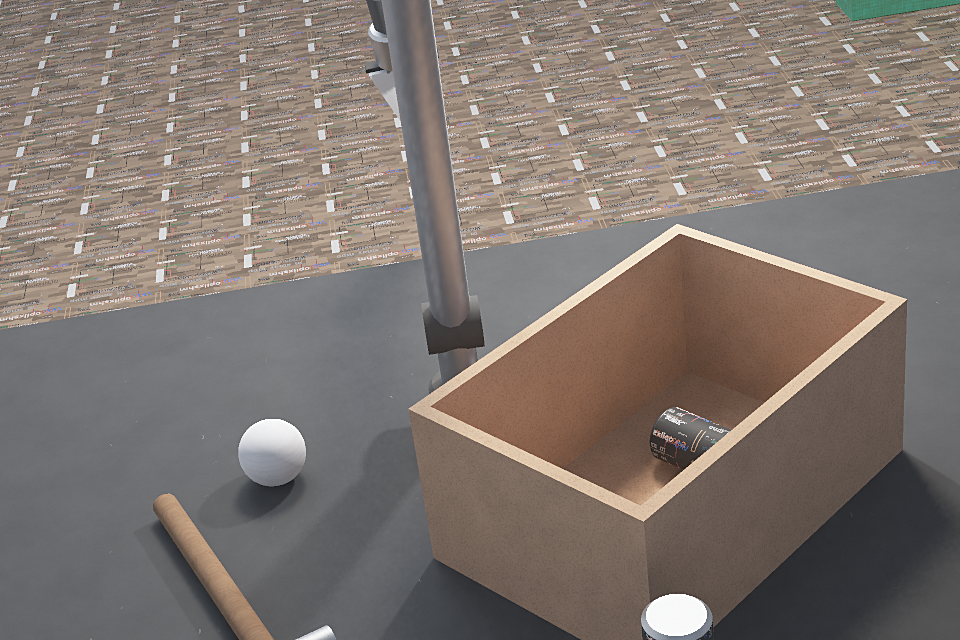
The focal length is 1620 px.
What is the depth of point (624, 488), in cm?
154.7
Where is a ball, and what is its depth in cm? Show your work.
Position in the image: (272, 452)
Endpoints: (238, 452), (305, 452)
Span in pixels = 305 - 238 = 67 px
Actual span ~ 6.5 cm
Distance = focal length * actual span / span in pixels = 1620 * 6.5 / 67 = 157.2 cm
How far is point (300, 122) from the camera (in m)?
4.287
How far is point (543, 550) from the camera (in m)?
1.363
